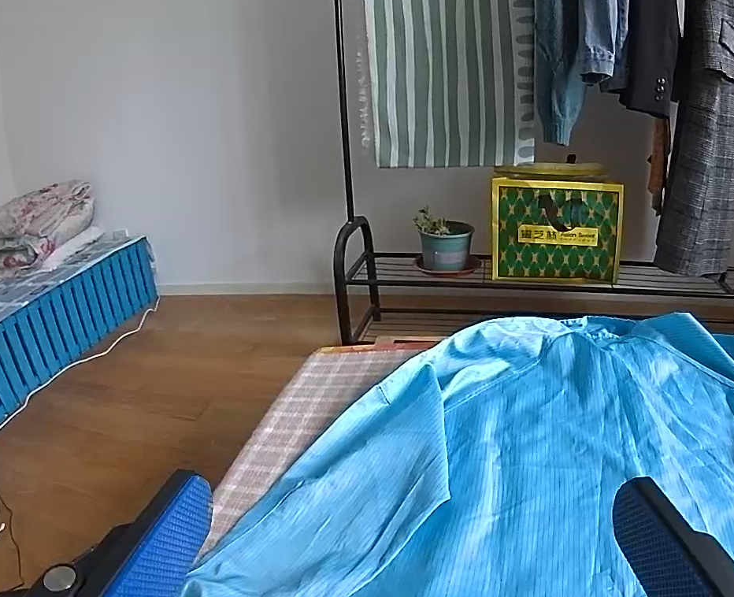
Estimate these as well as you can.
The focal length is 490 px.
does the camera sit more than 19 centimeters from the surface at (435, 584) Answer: yep
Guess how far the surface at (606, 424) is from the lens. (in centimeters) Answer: 53 centimeters
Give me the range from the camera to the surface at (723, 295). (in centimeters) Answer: 106 centimeters
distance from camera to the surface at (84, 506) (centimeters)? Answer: 91 centimeters
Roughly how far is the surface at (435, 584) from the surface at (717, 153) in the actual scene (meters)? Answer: 1.07 meters
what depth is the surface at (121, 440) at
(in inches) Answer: 45 inches
